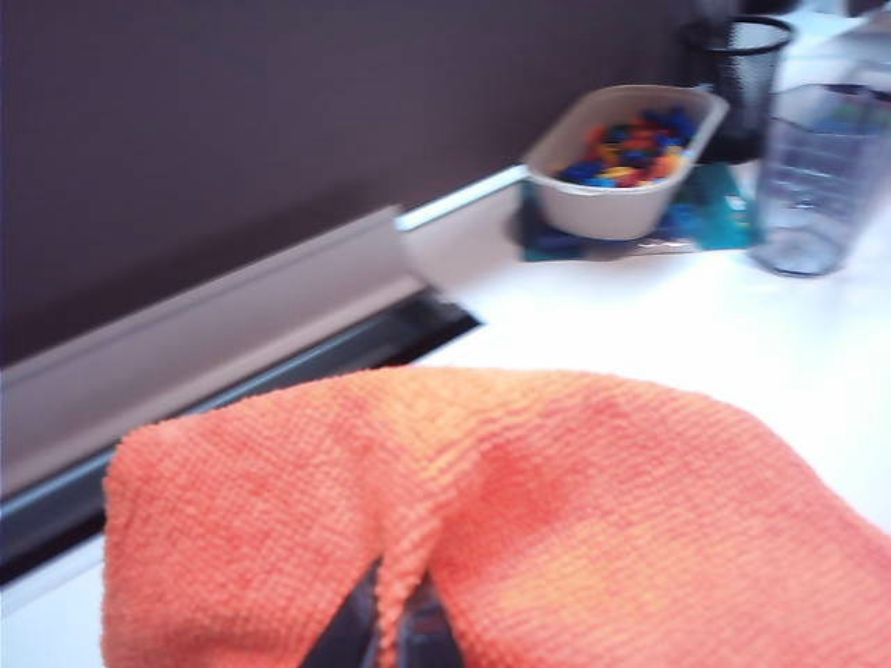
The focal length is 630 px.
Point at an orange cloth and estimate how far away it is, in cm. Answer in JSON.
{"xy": [595, 521], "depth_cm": 10.5}
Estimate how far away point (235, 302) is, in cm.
38.8
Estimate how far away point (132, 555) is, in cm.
10.4
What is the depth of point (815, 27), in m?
0.744
